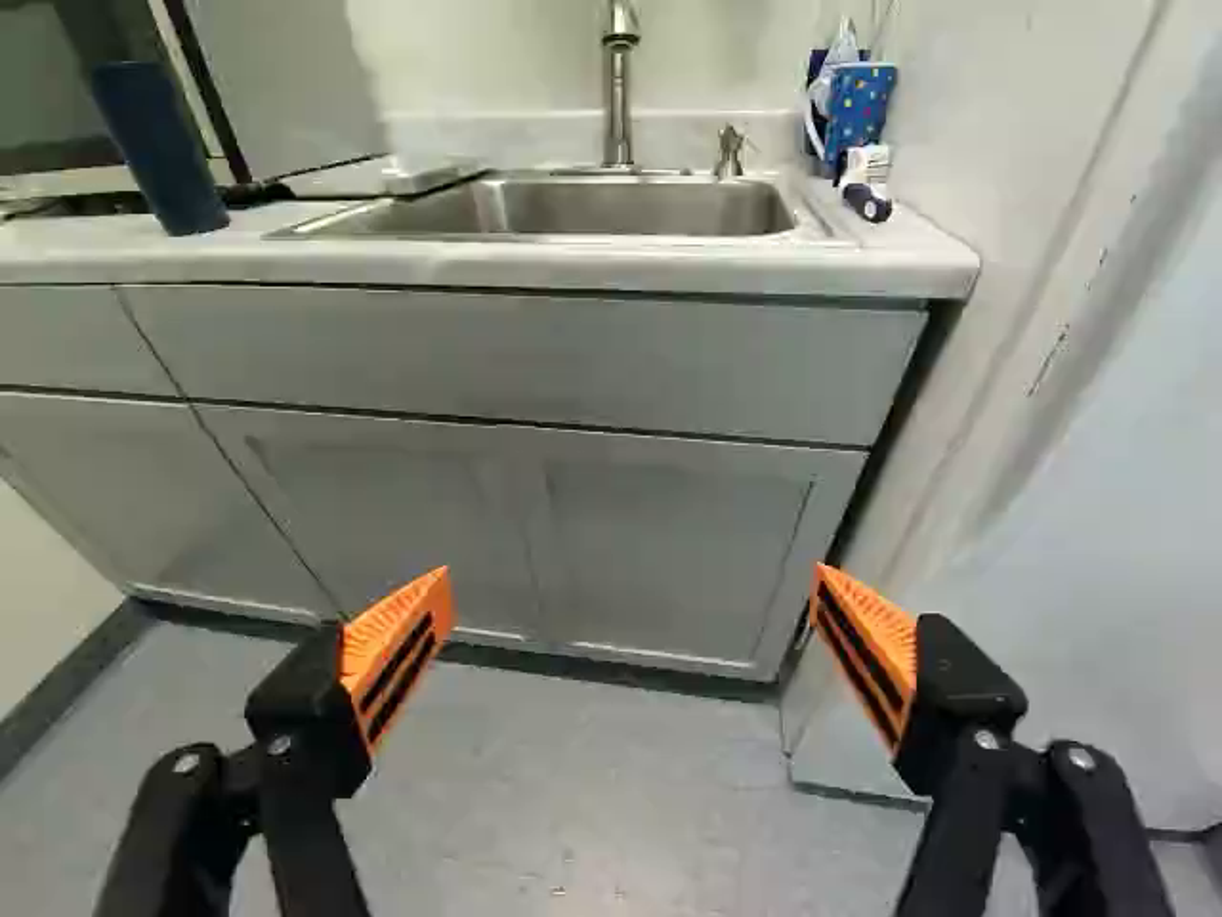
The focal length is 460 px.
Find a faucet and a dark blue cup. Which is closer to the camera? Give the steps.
Faucet: at (621, 86), depth: about 73.1 cm
Dark blue cup: at (159, 151), depth: about 48.1 cm
Compare the depths: 48.1 < 73.1
Answer: dark blue cup
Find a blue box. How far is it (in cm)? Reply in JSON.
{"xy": [860, 113], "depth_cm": 66.0}
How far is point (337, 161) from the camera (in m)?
0.783
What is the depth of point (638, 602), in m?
0.778
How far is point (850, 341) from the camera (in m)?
0.450
